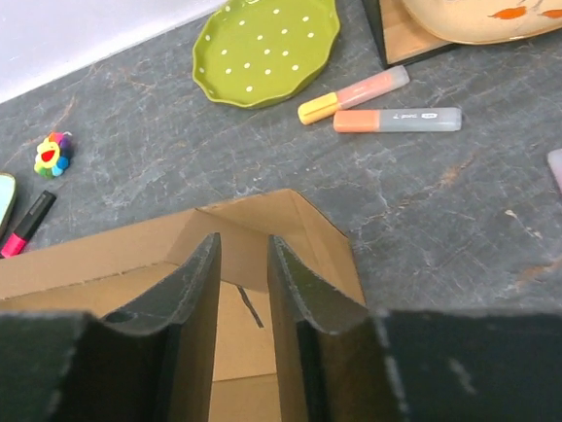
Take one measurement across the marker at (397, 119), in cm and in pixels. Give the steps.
Real span ≈ 11.7 cm
Endpoints: (333, 121), (461, 119)
Apparent span = √((461 − 333)² + (121 − 119)²) = 128 px
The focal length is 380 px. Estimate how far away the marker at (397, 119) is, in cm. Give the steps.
Distance = focal length × real span ÷ apparent span = 380 × 11.7 ÷ 128 = 34.7 cm
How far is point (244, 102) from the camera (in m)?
0.459
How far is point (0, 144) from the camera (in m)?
0.658
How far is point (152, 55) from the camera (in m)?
0.578
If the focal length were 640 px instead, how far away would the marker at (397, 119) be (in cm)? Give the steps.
Distance = focal length × real span ÷ apparent span = 640 × 11.7 ÷ 128 = 58.5 cm
